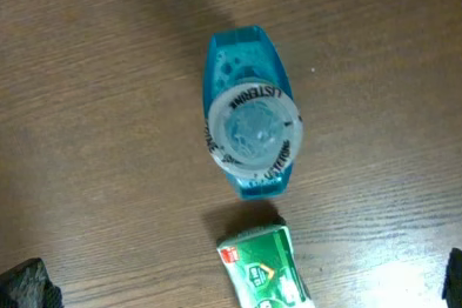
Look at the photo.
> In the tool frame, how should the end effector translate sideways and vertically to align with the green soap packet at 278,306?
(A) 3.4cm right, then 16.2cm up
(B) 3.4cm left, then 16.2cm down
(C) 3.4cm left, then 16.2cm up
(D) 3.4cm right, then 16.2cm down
D
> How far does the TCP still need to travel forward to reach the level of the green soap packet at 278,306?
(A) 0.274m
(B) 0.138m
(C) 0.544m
B
